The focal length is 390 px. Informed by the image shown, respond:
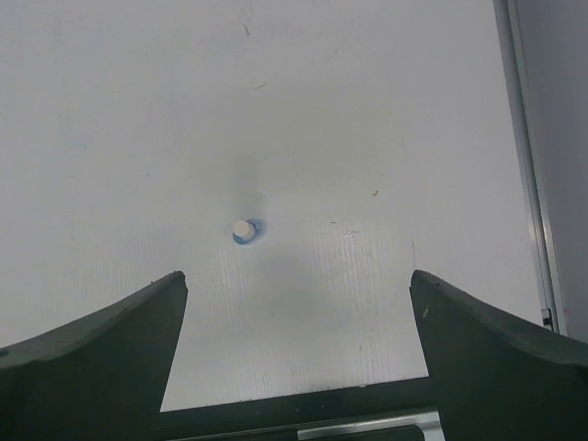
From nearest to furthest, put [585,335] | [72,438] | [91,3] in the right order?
[72,438], [585,335], [91,3]

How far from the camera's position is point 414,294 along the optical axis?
0.143m

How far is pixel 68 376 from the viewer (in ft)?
0.246

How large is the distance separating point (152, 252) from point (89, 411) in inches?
14.40

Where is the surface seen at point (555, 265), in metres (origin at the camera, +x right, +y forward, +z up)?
(0.302, 0.442, -0.052)

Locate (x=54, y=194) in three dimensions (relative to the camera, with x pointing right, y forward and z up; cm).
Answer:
(-26.5, 43.6, 2.9)

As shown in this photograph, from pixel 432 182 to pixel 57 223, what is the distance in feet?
1.371

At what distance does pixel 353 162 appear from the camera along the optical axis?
1.438ft

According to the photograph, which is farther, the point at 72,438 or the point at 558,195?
the point at 558,195

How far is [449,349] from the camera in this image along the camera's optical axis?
0.109 metres

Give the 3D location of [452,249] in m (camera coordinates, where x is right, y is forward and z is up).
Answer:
(0.176, 0.428, -0.032)

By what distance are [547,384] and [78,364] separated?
8.8 centimetres

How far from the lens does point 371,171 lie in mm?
437

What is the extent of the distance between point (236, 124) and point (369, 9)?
0.203 meters

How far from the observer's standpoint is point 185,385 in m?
0.418

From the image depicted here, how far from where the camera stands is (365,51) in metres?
0.450

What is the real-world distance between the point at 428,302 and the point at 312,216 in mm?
309

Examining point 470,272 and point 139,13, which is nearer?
point 470,272

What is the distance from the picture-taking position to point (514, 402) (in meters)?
0.076

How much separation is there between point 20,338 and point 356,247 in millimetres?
378

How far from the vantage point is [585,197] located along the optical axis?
1.328 ft

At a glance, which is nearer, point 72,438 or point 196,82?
point 72,438

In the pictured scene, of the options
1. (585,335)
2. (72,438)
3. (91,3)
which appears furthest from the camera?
(91,3)
